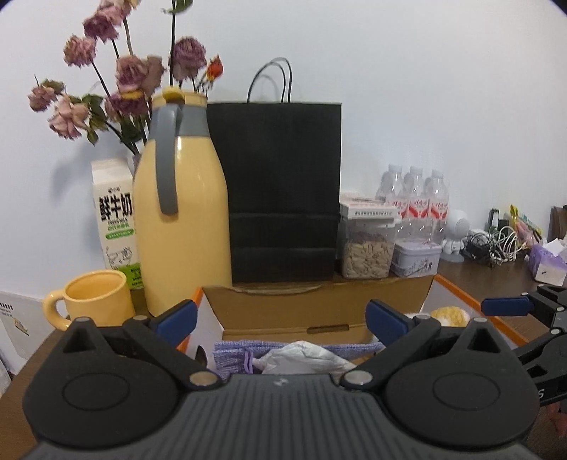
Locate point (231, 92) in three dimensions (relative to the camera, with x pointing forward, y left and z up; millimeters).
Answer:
(488, 103, 300)

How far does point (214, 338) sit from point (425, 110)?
65.9 centimetres

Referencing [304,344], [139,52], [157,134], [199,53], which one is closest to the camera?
[304,344]

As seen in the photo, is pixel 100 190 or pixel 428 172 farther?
pixel 428 172

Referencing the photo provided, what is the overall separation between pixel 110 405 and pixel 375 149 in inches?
24.20

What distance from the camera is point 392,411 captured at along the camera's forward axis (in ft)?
0.148

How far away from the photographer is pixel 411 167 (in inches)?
21.52

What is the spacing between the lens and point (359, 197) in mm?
516

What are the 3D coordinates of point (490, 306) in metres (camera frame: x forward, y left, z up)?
(0.187, -0.199, -0.067)

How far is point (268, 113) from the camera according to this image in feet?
1.368

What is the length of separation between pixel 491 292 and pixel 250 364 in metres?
0.501

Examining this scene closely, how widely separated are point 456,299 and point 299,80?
0.504 m

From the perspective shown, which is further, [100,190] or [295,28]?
[295,28]

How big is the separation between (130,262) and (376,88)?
62.3cm

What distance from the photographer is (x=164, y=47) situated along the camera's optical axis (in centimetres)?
43.7

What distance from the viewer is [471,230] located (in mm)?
599

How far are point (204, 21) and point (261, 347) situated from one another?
2.090 feet

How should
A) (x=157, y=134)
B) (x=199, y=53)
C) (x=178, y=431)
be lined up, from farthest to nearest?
(x=199, y=53) > (x=157, y=134) > (x=178, y=431)

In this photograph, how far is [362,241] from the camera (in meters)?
0.470

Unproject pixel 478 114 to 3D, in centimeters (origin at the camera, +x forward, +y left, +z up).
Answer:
(54.0, -56.4, 35.1)

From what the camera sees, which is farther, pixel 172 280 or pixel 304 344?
pixel 172 280

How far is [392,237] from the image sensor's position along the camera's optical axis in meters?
0.469

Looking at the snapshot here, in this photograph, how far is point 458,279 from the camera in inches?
18.55
